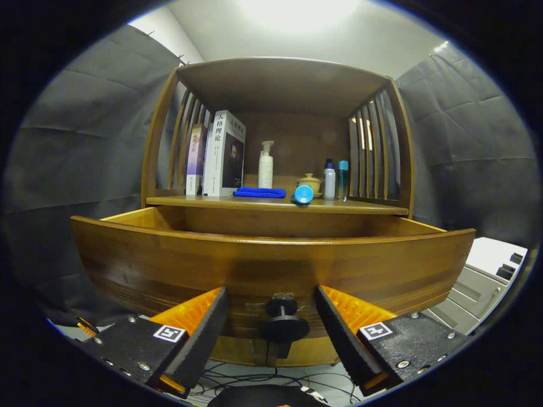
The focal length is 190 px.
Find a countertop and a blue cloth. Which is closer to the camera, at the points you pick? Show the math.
Countertop: at (220, 201), depth ≈ 31.3 cm
Blue cloth: at (259, 193), depth ≈ 50.5 cm
Comparison: 31.3 < 50.5
Answer: countertop
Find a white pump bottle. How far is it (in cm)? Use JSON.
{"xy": [266, 164], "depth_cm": 54.5}
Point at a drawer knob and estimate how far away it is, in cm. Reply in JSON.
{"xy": [284, 320], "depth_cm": 10.7}
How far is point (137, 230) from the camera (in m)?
0.134
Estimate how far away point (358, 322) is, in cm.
8.0
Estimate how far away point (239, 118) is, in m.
0.628
